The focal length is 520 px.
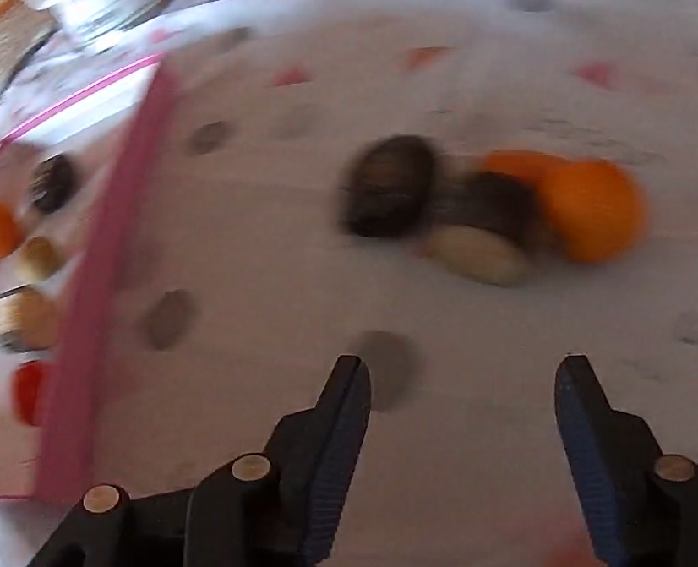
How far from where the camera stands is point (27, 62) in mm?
602

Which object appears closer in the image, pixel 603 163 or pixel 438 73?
pixel 603 163

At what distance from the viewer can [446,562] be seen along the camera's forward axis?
140 mm

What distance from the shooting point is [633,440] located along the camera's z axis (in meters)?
0.08

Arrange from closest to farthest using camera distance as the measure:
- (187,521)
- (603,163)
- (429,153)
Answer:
(187,521) → (603,163) → (429,153)

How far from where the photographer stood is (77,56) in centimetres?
50.6

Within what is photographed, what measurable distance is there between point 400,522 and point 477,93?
0.677 feet

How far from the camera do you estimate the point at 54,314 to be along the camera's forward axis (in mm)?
243

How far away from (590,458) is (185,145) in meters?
0.28

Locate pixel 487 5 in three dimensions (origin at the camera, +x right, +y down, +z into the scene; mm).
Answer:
(82, -177, 288)

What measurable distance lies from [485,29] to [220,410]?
0.829 feet

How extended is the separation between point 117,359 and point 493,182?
182mm

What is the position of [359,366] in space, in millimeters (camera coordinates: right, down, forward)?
(2, 19, 116)

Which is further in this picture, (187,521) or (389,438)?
(389,438)

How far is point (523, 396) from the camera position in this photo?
162 mm

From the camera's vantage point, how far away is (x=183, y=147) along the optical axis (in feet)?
0.97

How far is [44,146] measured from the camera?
0.38 metres

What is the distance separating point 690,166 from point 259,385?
0.660 feet

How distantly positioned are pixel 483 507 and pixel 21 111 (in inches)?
23.43

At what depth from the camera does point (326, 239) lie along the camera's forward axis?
22.5 cm

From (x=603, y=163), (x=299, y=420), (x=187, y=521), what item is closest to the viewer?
(x=187, y=521)

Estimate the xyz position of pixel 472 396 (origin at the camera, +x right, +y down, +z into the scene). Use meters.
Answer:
(0.040, 0.038, 0.168)

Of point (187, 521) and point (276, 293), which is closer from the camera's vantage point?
point (187, 521)
